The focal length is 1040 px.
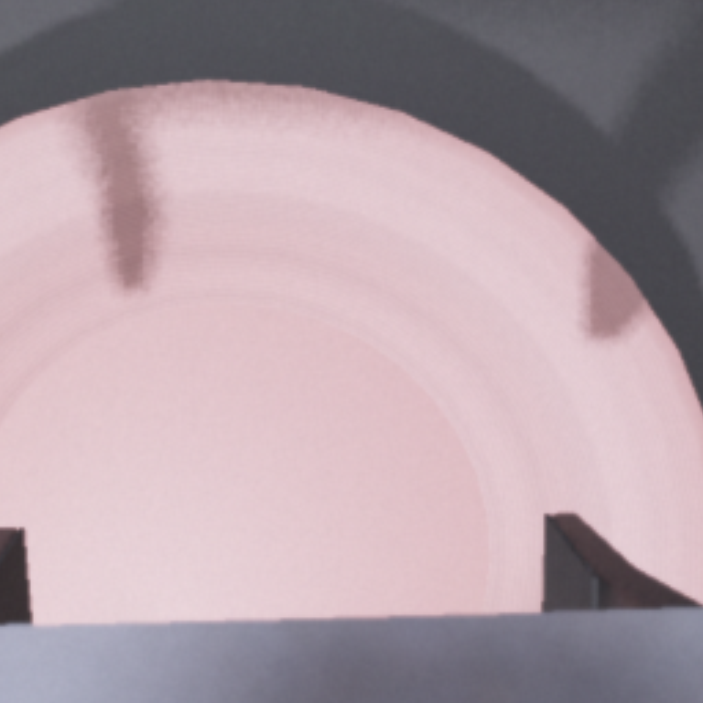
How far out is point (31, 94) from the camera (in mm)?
210

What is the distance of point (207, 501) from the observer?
0.741 feet

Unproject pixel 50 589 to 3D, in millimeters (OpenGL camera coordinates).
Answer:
(-68, -54, -228)

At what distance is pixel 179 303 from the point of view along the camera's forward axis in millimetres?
216

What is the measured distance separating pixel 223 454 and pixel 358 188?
65 mm

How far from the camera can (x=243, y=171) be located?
199 mm

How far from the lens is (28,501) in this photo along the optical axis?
0.223 metres

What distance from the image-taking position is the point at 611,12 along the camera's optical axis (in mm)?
215

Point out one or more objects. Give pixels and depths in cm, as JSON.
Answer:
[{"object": "plate", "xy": [215, 380], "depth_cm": 22.0}]

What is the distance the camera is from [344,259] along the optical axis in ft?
0.694

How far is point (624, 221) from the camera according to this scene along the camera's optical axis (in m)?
0.223

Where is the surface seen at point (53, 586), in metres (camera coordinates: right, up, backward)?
(-0.067, -0.053, -0.228)
